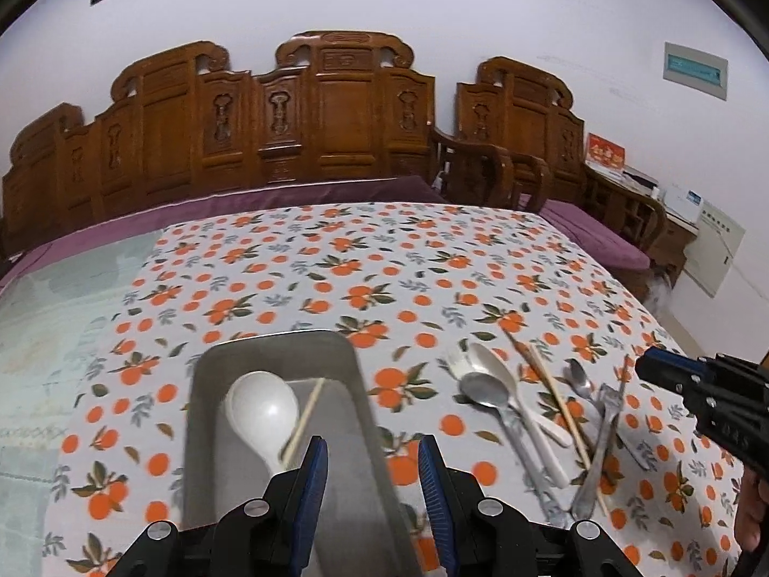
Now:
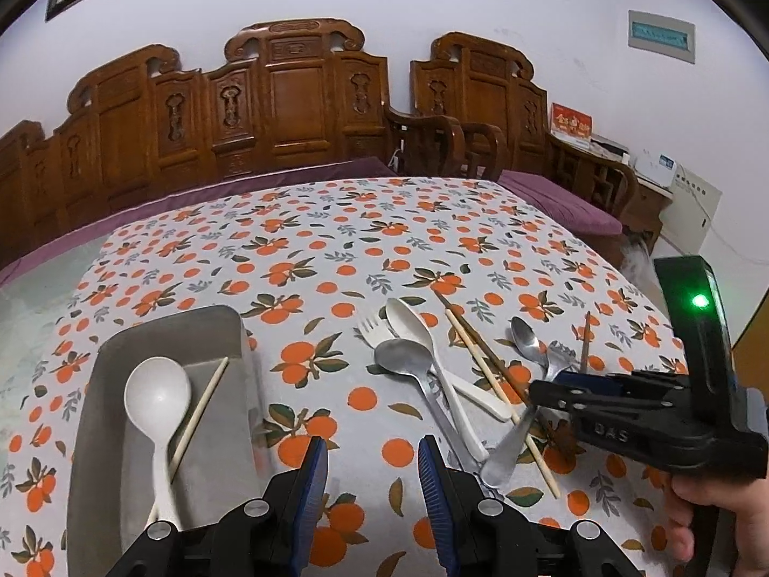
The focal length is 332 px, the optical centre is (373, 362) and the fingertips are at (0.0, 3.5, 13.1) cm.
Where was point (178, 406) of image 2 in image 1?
[287, 424]
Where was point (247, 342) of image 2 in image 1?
[360, 370]
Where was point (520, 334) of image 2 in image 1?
[576, 374]
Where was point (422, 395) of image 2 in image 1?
[502, 424]
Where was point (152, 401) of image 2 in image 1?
[260, 417]
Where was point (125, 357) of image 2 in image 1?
[224, 369]
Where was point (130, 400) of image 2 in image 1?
[236, 414]
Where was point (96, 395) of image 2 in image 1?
[199, 406]
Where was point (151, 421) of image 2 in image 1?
[260, 437]
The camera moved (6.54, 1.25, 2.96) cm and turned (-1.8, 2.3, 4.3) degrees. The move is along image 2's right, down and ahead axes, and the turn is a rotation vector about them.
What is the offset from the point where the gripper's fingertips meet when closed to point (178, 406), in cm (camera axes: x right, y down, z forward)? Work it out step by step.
In image 1: (287, 424)
Lens distortion: too large to triangulate
Depth by eye ≈ 20.9 cm
Right of the camera ≈ -14.1 cm
Down from the camera ≈ 3.2 cm
From the fingertips = (right, down, depth) - fingertips = (-14.1, 3.2, 20.9) - (0.0, 3.5, 13.1) = (-14.1, -0.3, 7.8) cm
If I closed now, would that point be between the fingertips? no
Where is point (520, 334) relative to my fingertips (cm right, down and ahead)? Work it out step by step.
In image 1: (576, 374)
Lens distortion: too large to triangulate
Depth by eye ≈ 27.4 cm
Right of the camera ≈ 13.1 cm
Down from the camera ≈ -2.5 cm
From the fingertips = (right, down, depth) - fingertips = (13.1, -2.5, 27.4) - (0.0, 3.5, 13.1) = (13.1, -6.0, 14.3) cm
If I closed now, would that point be between the fingertips? no
